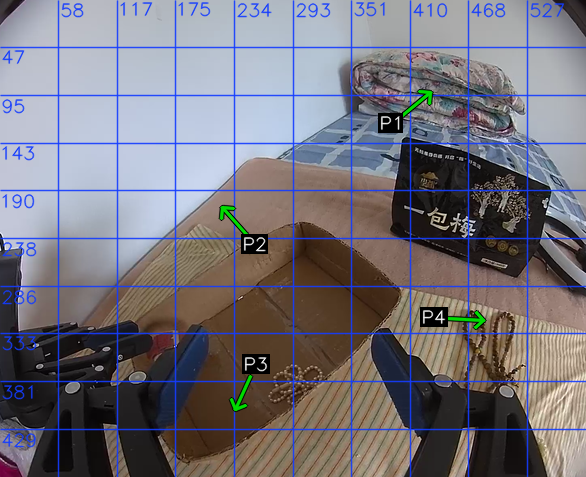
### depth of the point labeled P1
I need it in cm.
75.1 centimetres

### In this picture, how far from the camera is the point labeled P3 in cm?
20.2 centimetres

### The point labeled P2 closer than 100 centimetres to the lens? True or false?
True

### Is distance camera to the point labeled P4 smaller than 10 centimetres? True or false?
False

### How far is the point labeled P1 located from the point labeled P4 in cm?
91.5 centimetres

